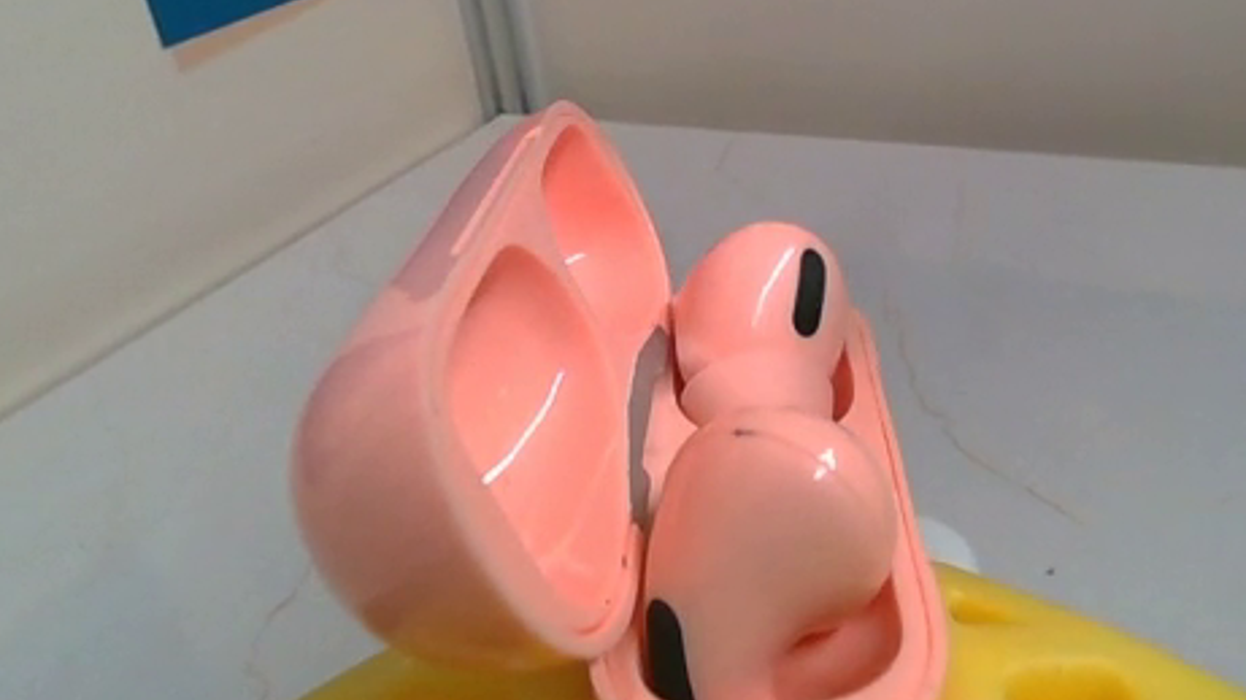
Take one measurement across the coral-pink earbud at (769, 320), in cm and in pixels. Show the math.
Physical size ≈ 1.5 cm
Endpoints: (673, 327), (845, 315)
Apparent size = √((845 − 673)² + (327 − 315)²) = 172 px
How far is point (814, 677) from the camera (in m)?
0.062
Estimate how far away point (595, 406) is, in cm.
7.2
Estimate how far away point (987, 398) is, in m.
0.444
